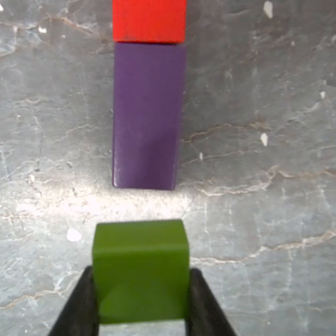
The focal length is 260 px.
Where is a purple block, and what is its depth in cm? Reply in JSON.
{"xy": [145, 117], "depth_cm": 11.2}
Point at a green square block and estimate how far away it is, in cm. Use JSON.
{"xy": [140, 260], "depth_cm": 8.1}
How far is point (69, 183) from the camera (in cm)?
13.6
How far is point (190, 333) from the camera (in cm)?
8.1
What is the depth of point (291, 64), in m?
0.12
